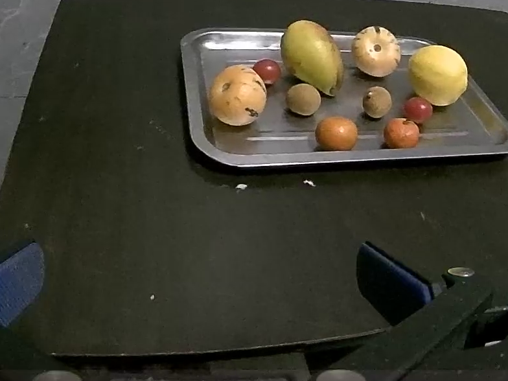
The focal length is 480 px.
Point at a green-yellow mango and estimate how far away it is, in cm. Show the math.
Location: (311, 57)
Opposite edges: (282, 37), (343, 72)
Size in pixels = √((343 − 282)² + (72 − 37)²) = 70 px
Actual size ≈ 6.1 cm
Depth = focal length × actual size ÷ size in pixels = 480 × 6.1 ÷ 70 = 41.8 cm
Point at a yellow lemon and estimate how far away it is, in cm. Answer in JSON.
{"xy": [438, 74], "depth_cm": 39.2}
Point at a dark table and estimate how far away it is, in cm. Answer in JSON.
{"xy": [169, 232], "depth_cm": 28.9}
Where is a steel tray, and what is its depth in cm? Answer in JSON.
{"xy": [486, 144], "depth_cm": 38.0}
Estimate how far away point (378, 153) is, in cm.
34.4
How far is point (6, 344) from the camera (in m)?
0.07
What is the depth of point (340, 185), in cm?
33.0
